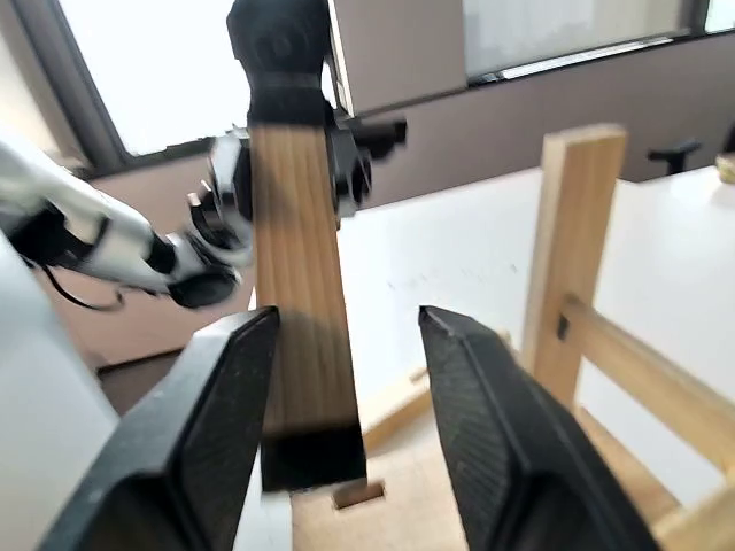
<question>90 millimeters: is point (308, 226) farther than that from the camera? (yes/no)</question>
<answer>yes</answer>
<question>How far is point (308, 226) from point (230, 440)?</question>
<answer>Around 83 millimeters.</answer>
<question>Camera distance of point (385, 307)?</question>
<answer>About 491 millimeters from the camera.</answer>
<question>Which object, point (589, 449) or point (573, 334), has more distance to the camera?</question>
<answer>Point (573, 334) is further.</answer>
<question>In terms of distance to the camera, which is greater: point (20, 304) or point (230, 440)?</question>
<answer>I'd go with point (20, 304).</answer>
<question>Let me know the depth of point (151, 282).</question>
<answer>Estimated at 352 millimeters.</answer>
<question>Distance of point (589, 449) relative to point (573, 334)?</question>
<answer>About 172 millimeters.</answer>
<question>What's the distance between point (20, 304) and point (151, 282)?</question>
<answer>Estimated: 139 millimeters.</answer>
